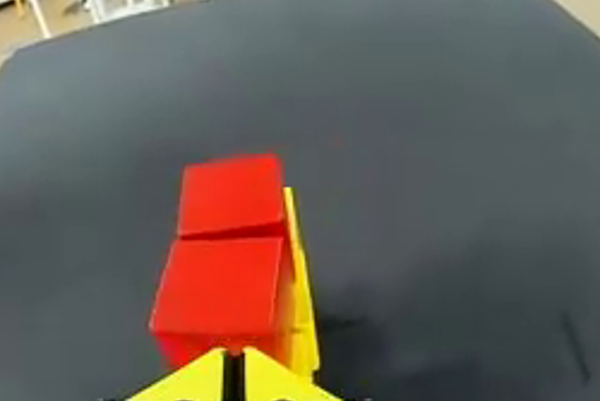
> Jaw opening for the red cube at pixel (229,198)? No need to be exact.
30 millimeters
